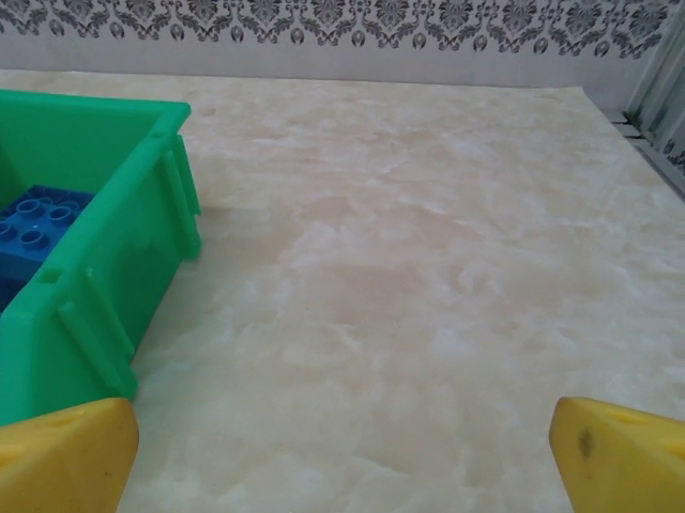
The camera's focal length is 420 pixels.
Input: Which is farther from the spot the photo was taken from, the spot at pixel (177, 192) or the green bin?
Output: spot at pixel (177, 192)
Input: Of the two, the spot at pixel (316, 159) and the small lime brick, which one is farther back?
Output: Not in frame
